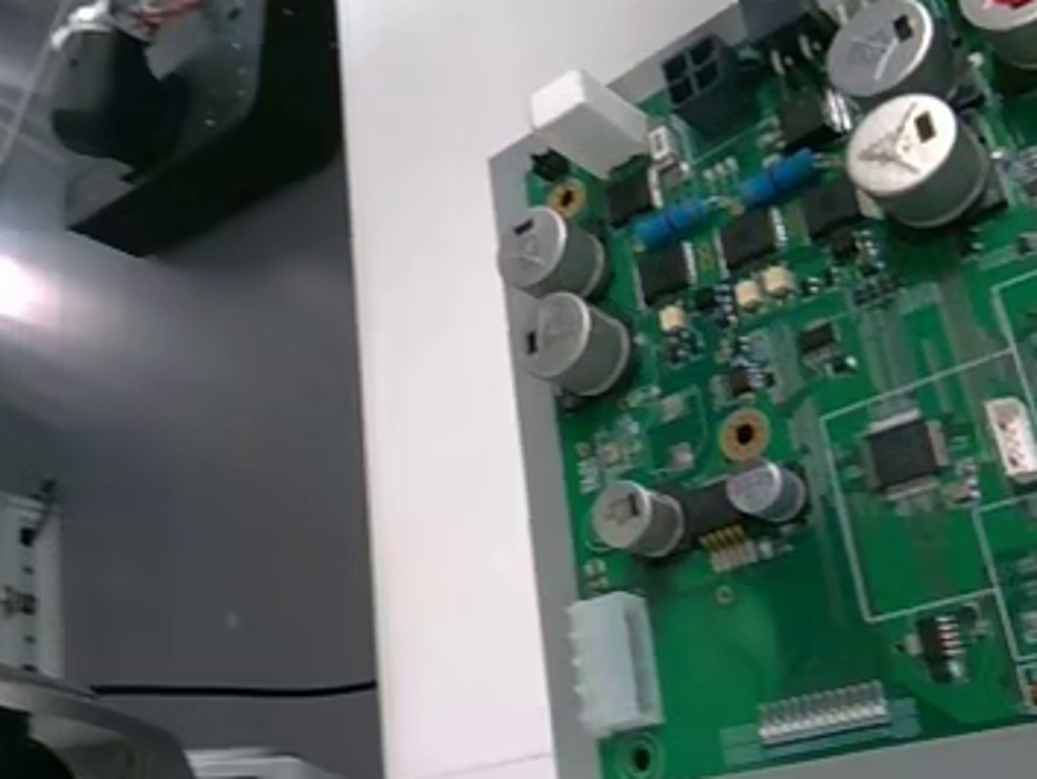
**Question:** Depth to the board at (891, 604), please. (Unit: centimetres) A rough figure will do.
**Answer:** 18 centimetres

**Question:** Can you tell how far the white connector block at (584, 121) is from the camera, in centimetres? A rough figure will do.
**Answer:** 23 centimetres

